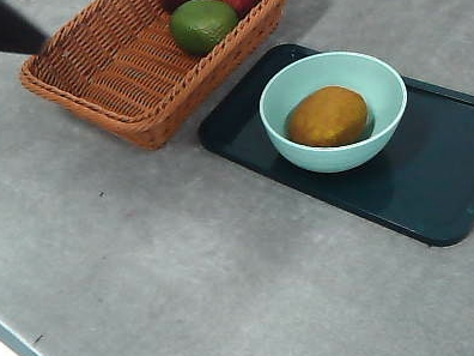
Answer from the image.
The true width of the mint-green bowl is 12.0 centimetres.
